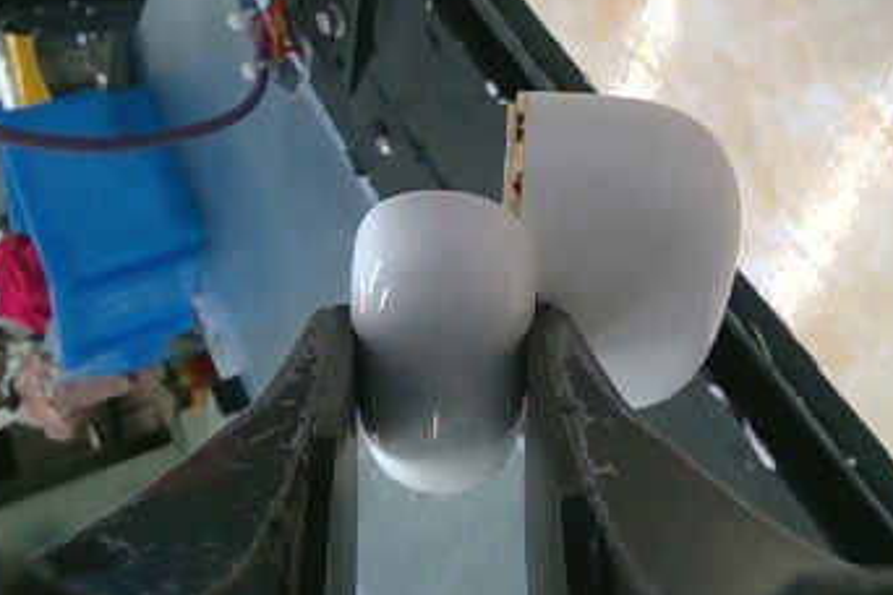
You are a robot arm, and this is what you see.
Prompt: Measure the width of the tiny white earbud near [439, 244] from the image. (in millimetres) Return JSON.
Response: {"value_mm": 19}

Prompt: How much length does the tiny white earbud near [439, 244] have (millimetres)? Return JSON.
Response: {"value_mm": 37}

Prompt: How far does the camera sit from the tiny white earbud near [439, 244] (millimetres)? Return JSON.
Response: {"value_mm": 126}

